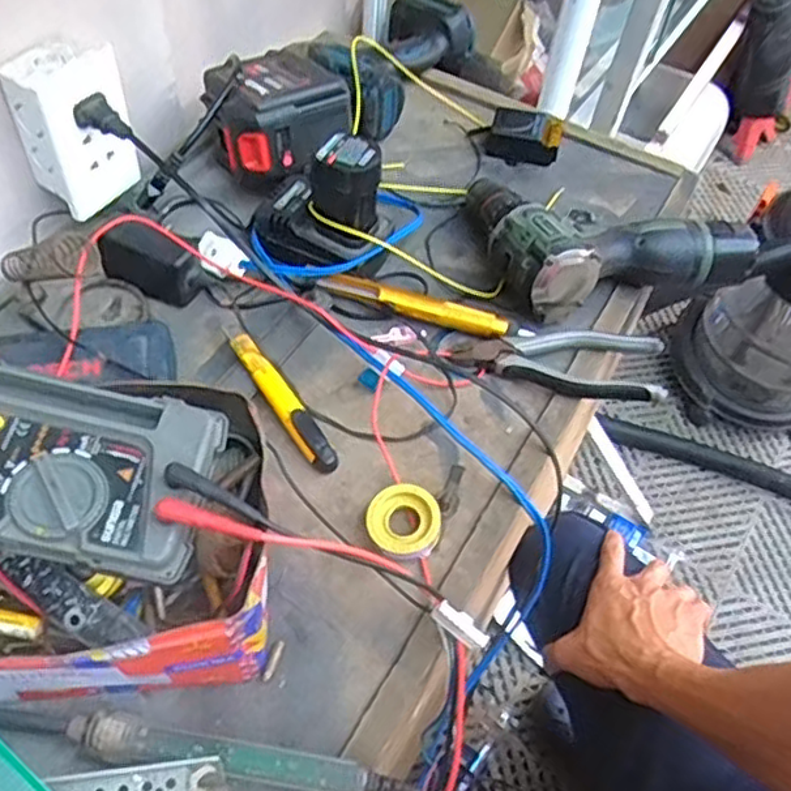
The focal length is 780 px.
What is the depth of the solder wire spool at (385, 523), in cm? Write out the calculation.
Opposite edges: (364, 521), (442, 521)
Actual size parallel to the image plane ≈ 5.0 cm
Size in pixels = 442 − 364 = 78 px
Depth = focal length × actual size ÷ size in pixels = 780 × 5.0 ÷ 78 = 50.0 cm
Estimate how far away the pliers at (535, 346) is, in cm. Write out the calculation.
Opposite edges: (454, 345), (656, 355)
Actual size parallel to the image plane ≈ 15.1 cm
Size in pixels = √((656 − 454)² + (355 − 345)²) = 202 px
Depth = focal length × actual size ÷ size in pixels = 780 × 15.1 ÷ 202 = 58.3 cm
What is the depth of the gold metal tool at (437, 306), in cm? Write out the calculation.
Opposite edges: (320, 280), (526, 335)
Actual size parallel to the image plane ≈ 16.6 cm
Size in pixels = √((526 − 320)² + (335 − 280)²) = 213 px
Depth = focal length × actual size ÷ size in pixels = 780 × 16.6 ÷ 213 = 60.8 cm
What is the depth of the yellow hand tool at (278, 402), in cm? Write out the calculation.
Opposite edges: (237, 334), (332, 472)
Actual size parallel to the image plane ≈ 11.9 cm
Size in pixels = √((332 − 237)² + (472 − 334)²) = 168 px
Depth = focal length × actual size ÷ size in pixels = 780 × 11.9 ÷ 168 = 55.2 cm
